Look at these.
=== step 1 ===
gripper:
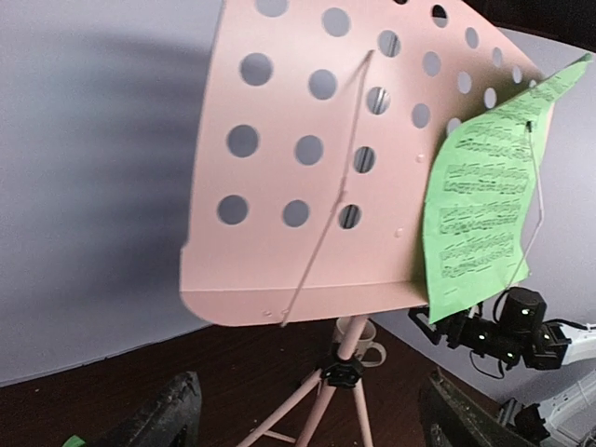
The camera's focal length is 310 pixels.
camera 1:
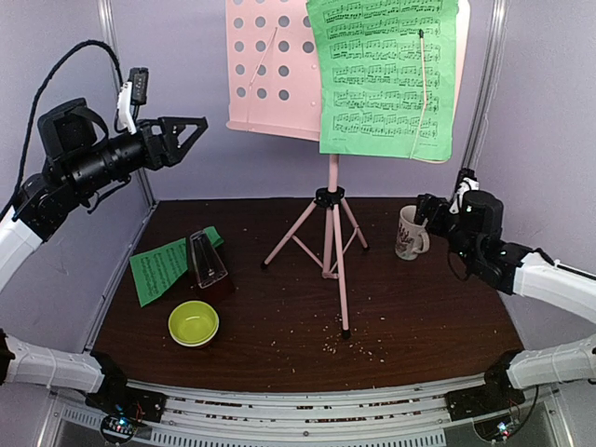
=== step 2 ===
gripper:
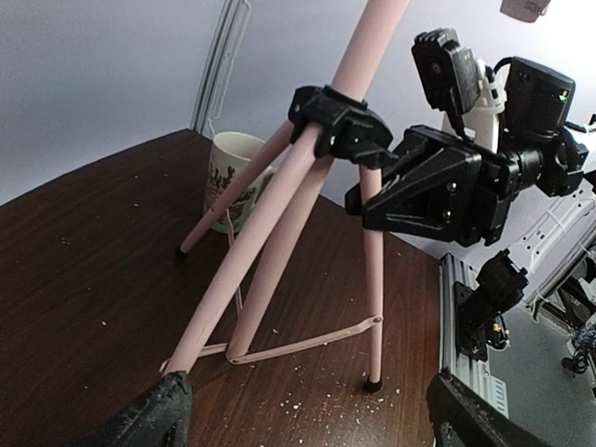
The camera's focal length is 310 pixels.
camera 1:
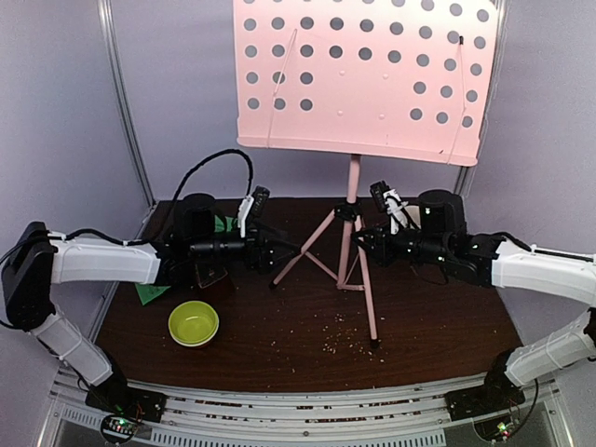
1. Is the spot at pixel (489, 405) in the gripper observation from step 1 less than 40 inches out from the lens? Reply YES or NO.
YES
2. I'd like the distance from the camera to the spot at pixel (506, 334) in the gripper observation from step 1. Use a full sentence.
The image puts the spot at pixel (506, 334) in the gripper observation from step 1 at a depth of 16.6 inches.
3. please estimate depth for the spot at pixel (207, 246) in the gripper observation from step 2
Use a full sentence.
The spot at pixel (207, 246) in the gripper observation from step 2 appears at a camera distance of 17.5 inches.
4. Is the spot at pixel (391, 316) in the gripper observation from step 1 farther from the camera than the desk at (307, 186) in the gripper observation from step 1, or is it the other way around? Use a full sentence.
Between the spot at pixel (391, 316) in the gripper observation from step 1 and the desk at (307, 186) in the gripper observation from step 1, the more distant from the lens is the spot at pixel (391, 316) in the gripper observation from step 1.
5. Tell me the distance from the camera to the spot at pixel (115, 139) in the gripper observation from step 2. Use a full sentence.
The spot at pixel (115, 139) in the gripper observation from step 2 is at a depth of 20.6 inches.
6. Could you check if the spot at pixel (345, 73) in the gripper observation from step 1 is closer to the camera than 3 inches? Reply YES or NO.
NO
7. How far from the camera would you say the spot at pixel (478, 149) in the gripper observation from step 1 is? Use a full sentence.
The spot at pixel (478, 149) in the gripper observation from step 1 lies at roughly 9.9 inches from the camera.
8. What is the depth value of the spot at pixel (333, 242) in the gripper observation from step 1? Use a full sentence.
The distance between the lens and the spot at pixel (333, 242) in the gripper observation from step 1 is 9.1 inches.
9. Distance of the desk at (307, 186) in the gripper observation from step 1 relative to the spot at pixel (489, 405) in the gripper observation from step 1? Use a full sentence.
The Euclidean distance from the spot at pixel (489, 405) in the gripper observation from step 1 to the desk at (307, 186) in the gripper observation from step 1 measures 32.9 inches.
